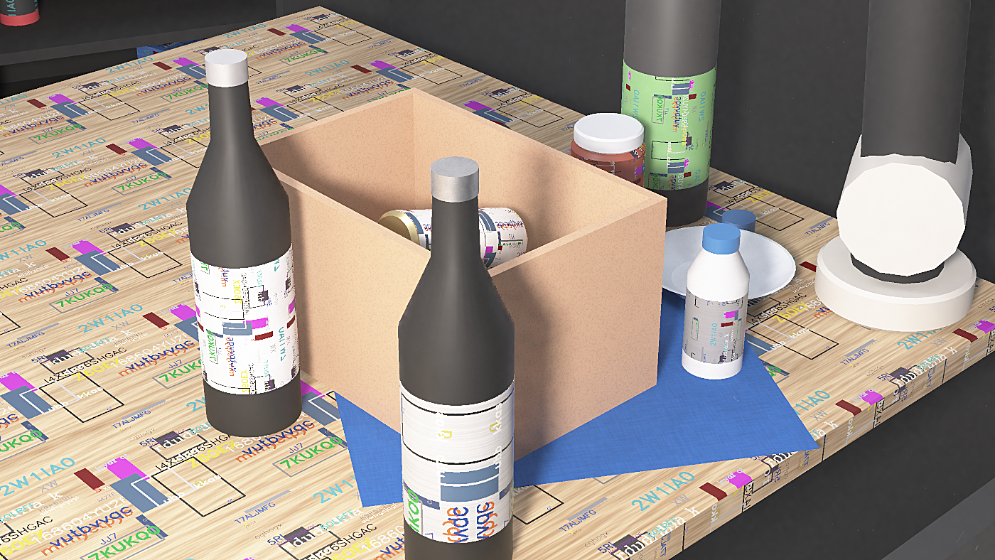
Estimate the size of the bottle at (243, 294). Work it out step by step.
Actual size ≈ 30.6 cm
Endpoints: (227, 49), (253, 436)
Size in pixels = √((253 − 227)² + (436 − 49)²) = 388 px
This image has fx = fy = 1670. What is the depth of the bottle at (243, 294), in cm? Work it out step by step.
Depth = focal length × actual size / size in pixels = 1670 × 30.6 / 388 = 131.7 cm
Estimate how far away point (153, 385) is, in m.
1.37
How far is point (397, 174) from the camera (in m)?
1.49
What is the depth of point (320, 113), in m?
1.86
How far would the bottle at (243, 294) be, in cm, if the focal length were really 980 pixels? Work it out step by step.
Depth = focal length × actual size / size in pixels = 980 × 30.6 / 388 = 77.3 cm
